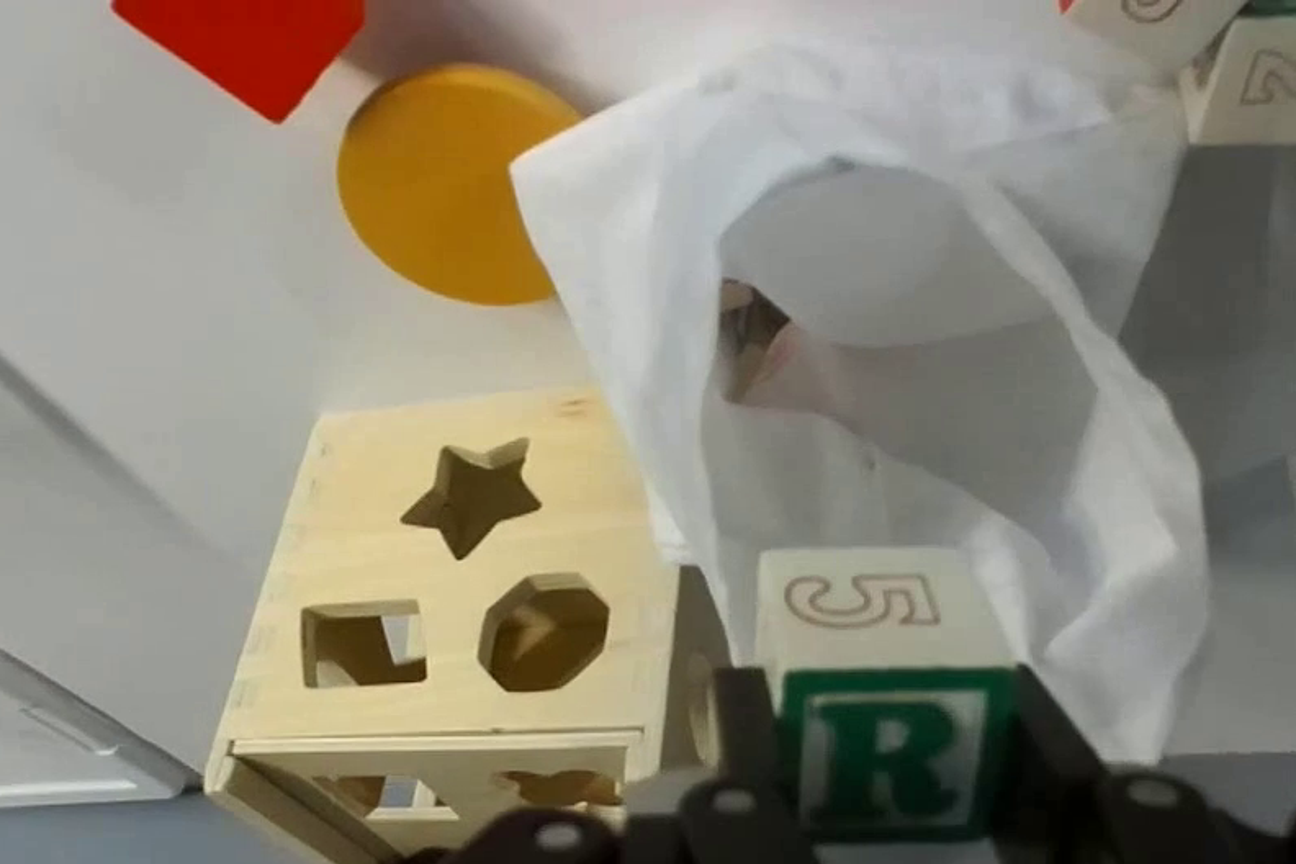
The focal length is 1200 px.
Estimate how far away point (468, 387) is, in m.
0.397
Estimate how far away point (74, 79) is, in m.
0.309
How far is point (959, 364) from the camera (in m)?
0.271
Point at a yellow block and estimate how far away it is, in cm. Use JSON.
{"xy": [437, 136], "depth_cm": 28.8}
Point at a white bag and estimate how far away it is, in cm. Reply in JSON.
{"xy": [802, 174], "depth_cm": 17.8}
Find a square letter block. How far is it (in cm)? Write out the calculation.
Location: (882, 648)
Opposite edges: (886, 549), (886, 840)
Span in the image = 840 - 549 = 291 px
Actual span ~ 4.0 cm
Distance = focal length * actual span / span in the image = 1200 * 4.0 / 291 = 16.5 cm
